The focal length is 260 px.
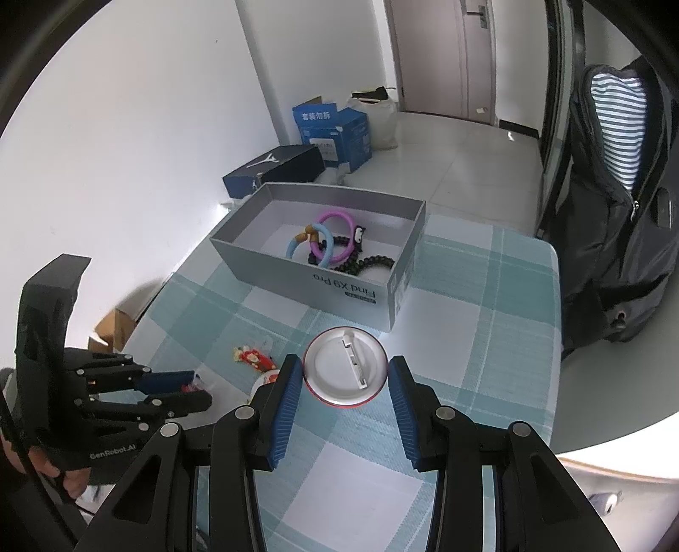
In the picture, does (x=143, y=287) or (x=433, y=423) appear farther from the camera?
(x=143, y=287)

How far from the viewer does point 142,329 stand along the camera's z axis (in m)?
0.255

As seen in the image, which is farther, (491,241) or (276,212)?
(276,212)

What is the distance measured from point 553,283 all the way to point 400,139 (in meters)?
1.575

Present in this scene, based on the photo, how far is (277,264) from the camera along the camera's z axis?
196 mm

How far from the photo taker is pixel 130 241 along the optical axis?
2.231 ft

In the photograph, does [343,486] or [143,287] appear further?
[143,287]

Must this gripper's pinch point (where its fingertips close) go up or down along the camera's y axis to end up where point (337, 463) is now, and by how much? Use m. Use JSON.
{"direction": "down", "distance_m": 0.080}

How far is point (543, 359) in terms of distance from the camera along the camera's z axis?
6.28 inches

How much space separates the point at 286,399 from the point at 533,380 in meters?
0.179

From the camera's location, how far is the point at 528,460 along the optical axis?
4.8 centimetres

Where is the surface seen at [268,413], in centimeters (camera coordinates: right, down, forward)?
(-2.5, 3.9, 7.7)

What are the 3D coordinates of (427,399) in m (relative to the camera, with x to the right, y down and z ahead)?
(0.029, 0.037, 0.085)

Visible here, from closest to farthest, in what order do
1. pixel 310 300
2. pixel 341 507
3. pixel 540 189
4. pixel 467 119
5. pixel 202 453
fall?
pixel 202 453 → pixel 341 507 → pixel 310 300 → pixel 540 189 → pixel 467 119

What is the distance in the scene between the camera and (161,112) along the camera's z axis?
1.863ft

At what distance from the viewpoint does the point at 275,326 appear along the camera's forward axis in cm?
22.9

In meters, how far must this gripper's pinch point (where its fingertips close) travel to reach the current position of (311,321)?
0.102

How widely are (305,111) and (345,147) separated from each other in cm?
27.3

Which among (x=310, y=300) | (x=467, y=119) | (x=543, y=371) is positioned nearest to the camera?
(x=543, y=371)

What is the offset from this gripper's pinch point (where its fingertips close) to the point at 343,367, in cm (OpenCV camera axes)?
(-0.2, -0.2, -0.8)

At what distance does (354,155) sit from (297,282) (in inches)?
46.60

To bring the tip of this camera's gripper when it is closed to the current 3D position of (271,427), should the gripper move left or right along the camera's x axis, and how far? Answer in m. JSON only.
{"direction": "left", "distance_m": 0.024}

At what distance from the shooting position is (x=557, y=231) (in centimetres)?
30.8

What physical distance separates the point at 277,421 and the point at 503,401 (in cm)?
15.9

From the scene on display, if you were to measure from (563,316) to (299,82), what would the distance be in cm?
146.3

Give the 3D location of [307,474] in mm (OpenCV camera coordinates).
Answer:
(-27, 126, 150)

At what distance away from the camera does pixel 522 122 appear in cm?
136.2
